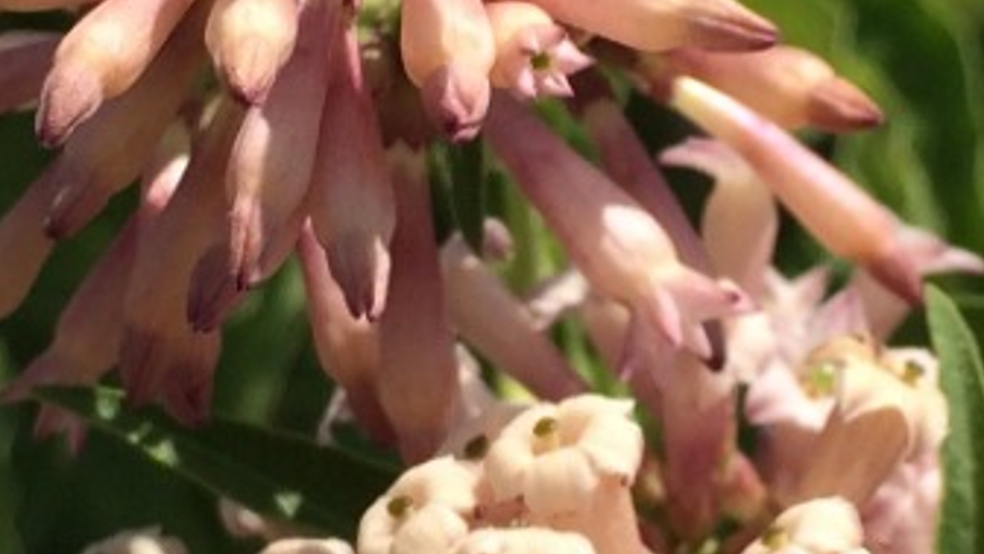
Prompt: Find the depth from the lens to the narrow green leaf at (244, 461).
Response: 0.234 metres

